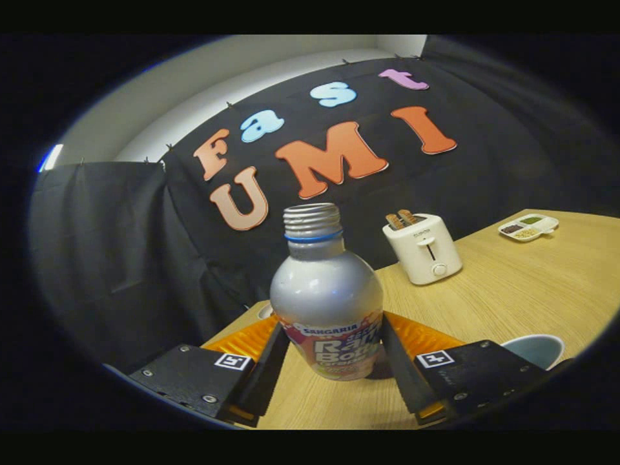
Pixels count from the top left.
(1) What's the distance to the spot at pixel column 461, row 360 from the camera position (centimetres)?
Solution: 5.3
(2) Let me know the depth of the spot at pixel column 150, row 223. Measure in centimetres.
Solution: 75.6
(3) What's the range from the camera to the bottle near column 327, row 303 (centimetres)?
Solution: 9.5
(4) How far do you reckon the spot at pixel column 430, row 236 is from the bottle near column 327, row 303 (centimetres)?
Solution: 33.3
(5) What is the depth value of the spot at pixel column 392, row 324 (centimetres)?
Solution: 10.9
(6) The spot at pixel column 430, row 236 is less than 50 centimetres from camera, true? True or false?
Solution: true
